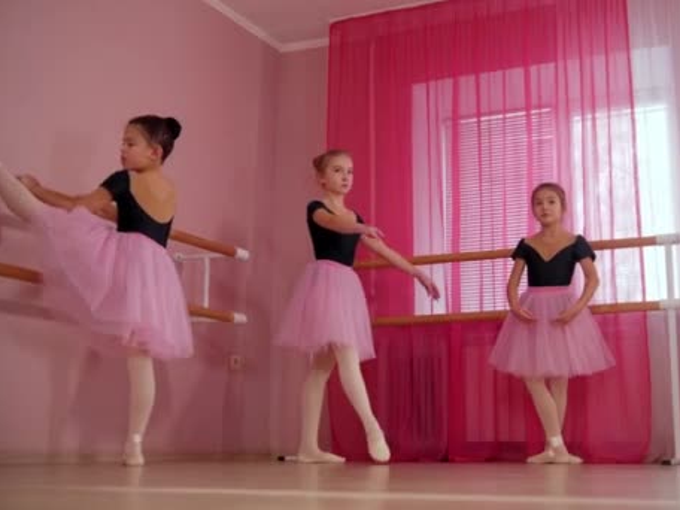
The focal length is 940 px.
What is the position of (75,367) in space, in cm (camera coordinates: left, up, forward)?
(96, -41, 345)

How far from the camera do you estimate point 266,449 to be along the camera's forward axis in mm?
4569

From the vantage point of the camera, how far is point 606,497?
1440 millimetres

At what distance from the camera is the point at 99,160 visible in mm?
3665

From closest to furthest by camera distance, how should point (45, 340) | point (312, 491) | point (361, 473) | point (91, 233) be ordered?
1. point (312, 491)
2. point (361, 473)
3. point (91, 233)
4. point (45, 340)

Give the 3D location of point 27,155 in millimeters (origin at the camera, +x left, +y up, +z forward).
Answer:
(1091, 347, 3337)

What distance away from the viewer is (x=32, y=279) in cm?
286

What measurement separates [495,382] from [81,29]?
2178 mm

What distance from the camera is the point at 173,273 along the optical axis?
2.99 metres

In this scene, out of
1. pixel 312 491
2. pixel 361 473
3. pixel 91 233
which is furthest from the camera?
pixel 91 233

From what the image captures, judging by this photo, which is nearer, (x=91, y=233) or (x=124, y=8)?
(x=91, y=233)

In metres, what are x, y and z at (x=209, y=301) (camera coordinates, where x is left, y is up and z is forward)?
(0.58, -0.21, 4.23)

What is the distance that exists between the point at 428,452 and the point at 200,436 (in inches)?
39.3

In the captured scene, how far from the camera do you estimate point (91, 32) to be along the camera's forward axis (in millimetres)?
3709

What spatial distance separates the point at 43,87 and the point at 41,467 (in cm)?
141

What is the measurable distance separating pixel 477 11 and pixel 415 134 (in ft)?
2.07

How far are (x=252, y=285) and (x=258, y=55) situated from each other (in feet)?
3.89

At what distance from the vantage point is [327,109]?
4.65 meters

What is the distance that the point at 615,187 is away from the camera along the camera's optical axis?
3823 mm

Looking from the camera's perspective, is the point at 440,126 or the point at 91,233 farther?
the point at 440,126

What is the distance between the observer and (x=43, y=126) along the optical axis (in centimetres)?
342

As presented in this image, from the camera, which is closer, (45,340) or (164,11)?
(45,340)

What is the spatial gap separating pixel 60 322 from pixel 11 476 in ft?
4.13
